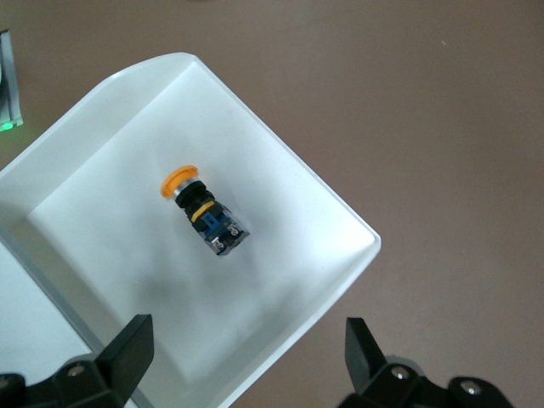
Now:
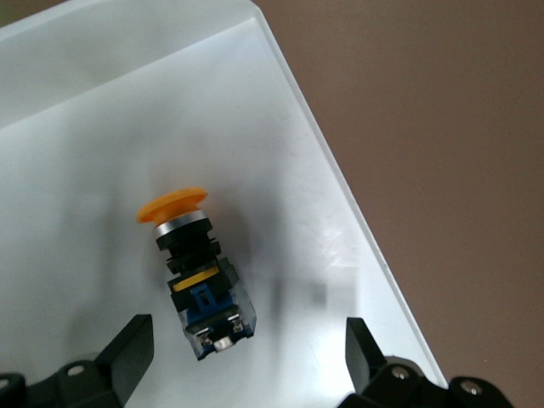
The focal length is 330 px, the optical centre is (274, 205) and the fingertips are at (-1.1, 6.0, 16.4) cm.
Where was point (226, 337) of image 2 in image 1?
[230, 239]
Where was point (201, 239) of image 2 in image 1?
[199, 191]
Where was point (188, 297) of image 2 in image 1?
[201, 222]
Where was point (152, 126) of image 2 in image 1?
[154, 143]
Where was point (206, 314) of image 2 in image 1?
[214, 228]
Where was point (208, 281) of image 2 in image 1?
[209, 210]
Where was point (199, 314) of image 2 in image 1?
[210, 229]
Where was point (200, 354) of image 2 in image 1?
[217, 252]
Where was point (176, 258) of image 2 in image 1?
[188, 206]
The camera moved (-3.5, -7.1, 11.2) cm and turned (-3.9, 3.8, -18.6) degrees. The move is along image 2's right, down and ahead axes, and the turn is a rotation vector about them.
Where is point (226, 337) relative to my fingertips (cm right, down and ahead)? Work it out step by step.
In image 1: (230, 239)
Lens distortion: small
Without the rotation = (230, 239) rotated by (3.9, -3.8, 18.6) degrees = (203, 198)
Parallax in y = 198 - 337 = -139 px
Pixels from centre = 198 - 205 = -7 px
Depth = (focal length * move down - pixels from centre * move ahead) / parallax = (330 * (-7.1) - (-7) * 11.2) / (-139) = (-2343 - (-78.4)) / (-139) = -2264.6 / (-139) = 16.3 cm
Right of the camera = (x - centre x) * depth / focal length = (226 - 274) * 16.3 / 330 = -2.4 cm
Down from the camera = (y - centre y) * depth / focal length = (337 - 205) * 16.3 / 330 = 6.5 cm
From the fingertips = (right, down, depth) - fingertips = (-2.4, 6.5, 16.3) - (-1.1, 6.0, 16.4) = (-1.3, 0.5, -0.1) cm
Would closing now pinch that exact spot? yes
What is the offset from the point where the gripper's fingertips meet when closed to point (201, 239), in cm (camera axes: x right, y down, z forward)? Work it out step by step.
In image 1: (199, 191)
Lens distortion: small
Without the rotation = (199, 191) rotated by (3.9, -3.8, 18.6) degrees = (188, 141)
Parallax in y = 141 - 239 = -98 px
Pixels from centre = 141 - 205 = -64 px
Depth = (focal length * move down - pixels from centre * move ahead) / parallax = (330 * (-7.1) - (-64) * 11.2) / (-98) = (-2343 - (-716.8)) / (-98) = -1626.2 / (-98) = 16.6 cm
Right of the camera = (x - centre x) * depth / focal length = (201 - 274) * 16.6 / 330 = -3.7 cm
Down from the camera = (y - centre y) * depth / focal length = (239 - 205) * 16.6 / 330 = 1.7 cm
From the fingertips = (right, down, depth) - fingertips = (-3.7, 1.7, 16.6) - (-1.1, 6.0, 16.4) = (-2.6, -4.3, 0.2) cm
Would closing now pinch that exact spot? no
